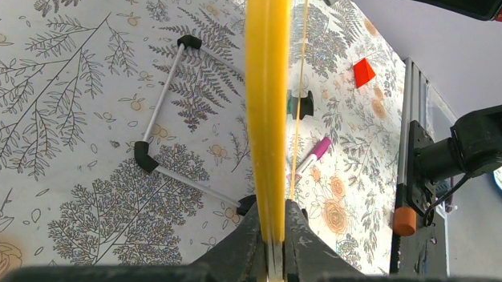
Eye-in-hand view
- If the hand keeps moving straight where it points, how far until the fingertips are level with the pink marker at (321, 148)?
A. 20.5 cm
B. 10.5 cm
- A.
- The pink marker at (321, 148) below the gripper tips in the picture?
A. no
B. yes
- A.
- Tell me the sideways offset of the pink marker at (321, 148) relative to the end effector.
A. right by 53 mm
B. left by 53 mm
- A.
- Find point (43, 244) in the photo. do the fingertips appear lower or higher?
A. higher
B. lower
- A.
